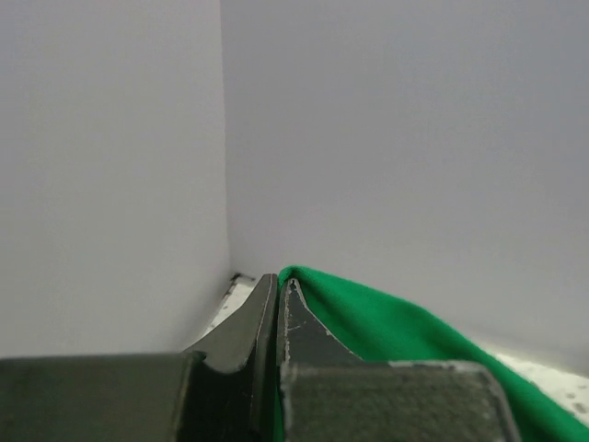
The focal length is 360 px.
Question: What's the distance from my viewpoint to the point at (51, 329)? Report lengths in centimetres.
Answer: About 37.6 cm

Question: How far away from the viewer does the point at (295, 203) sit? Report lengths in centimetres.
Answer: About 67.9 cm

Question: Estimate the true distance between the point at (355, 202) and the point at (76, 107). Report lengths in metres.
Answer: About 0.438 m

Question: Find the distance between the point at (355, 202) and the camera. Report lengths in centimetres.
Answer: About 63.9 cm

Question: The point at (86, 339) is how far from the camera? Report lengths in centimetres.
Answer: About 43.0 cm

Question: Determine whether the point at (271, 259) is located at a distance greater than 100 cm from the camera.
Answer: No

